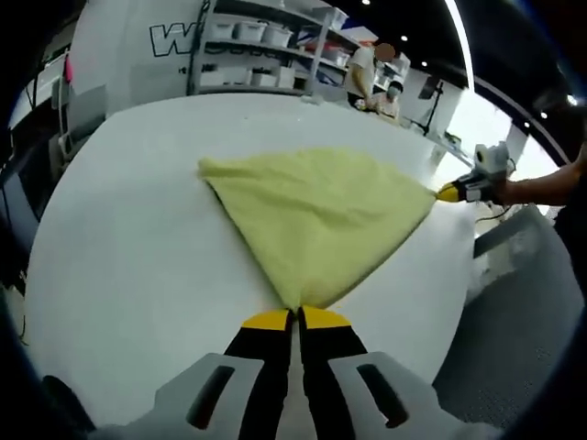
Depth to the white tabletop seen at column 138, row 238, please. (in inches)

5 inches.

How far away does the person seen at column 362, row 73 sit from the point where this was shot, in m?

1.32 meters.

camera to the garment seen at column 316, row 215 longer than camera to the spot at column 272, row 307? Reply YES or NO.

YES.

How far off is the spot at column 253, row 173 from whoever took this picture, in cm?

24 centimeters.

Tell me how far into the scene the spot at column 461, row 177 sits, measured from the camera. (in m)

0.31 meters.

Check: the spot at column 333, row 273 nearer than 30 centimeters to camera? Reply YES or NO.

YES.

